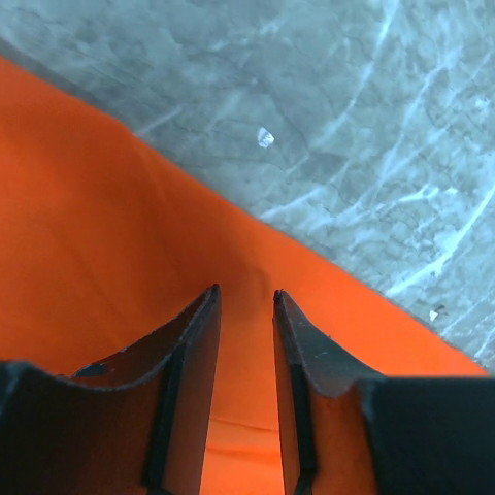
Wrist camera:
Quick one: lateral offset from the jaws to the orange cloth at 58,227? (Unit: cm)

Estimate: 5.8 centimetres to the left.

